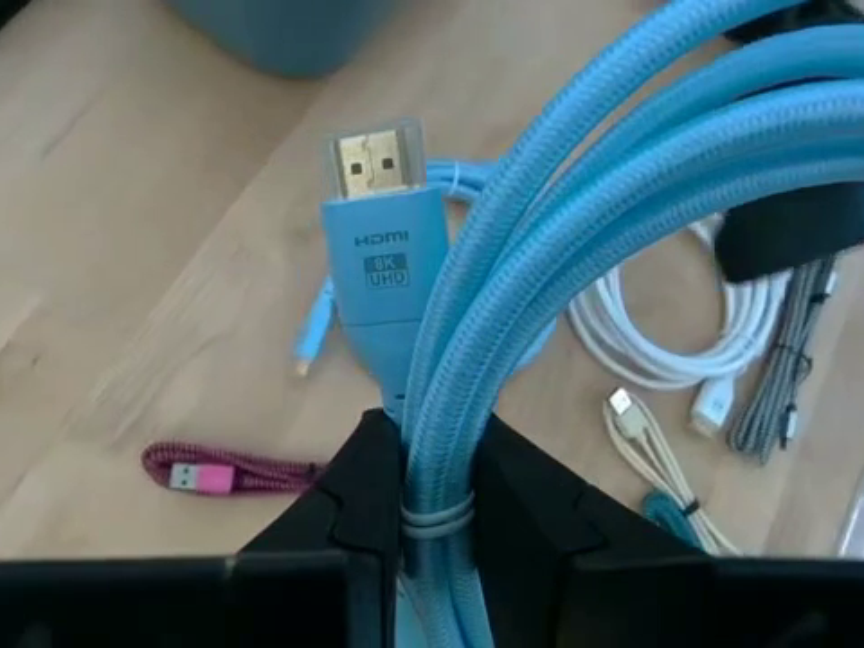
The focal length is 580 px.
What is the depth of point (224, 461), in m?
0.29
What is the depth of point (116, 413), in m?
0.29
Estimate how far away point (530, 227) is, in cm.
7.9
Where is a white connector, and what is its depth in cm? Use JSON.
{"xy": [711, 411], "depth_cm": 34.9}
